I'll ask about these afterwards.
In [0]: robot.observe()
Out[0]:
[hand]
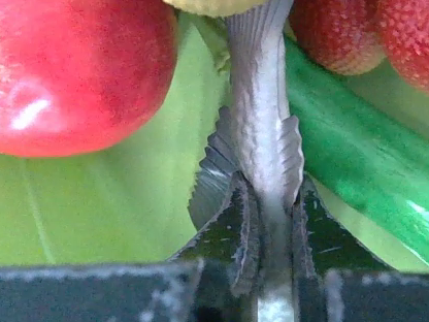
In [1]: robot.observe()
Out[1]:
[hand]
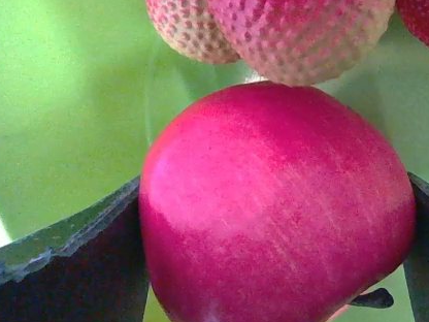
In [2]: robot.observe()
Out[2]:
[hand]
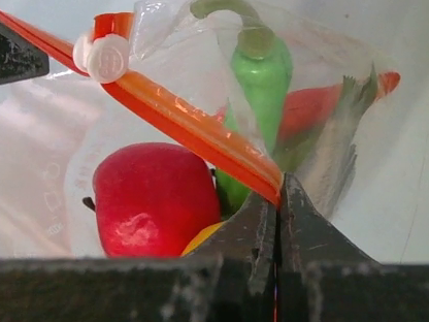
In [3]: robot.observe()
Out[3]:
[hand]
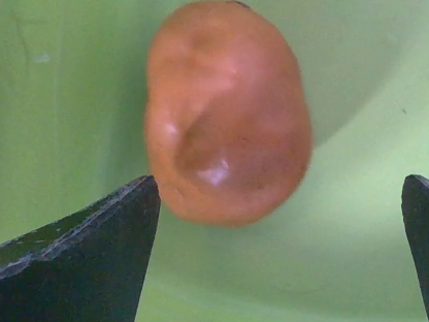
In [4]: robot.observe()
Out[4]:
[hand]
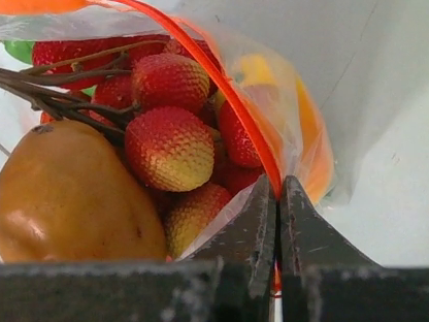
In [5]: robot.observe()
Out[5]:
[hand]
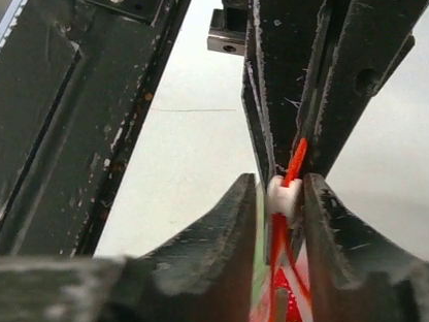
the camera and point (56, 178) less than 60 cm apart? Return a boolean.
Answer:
true
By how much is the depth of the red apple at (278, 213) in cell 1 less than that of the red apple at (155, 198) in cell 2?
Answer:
18.4 cm
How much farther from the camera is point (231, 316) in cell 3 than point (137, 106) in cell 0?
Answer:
10.7 cm
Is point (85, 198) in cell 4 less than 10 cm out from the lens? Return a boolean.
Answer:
false
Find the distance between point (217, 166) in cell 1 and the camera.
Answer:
roughly 9.8 cm
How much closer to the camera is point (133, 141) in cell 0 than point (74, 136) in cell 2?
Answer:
32.9 cm
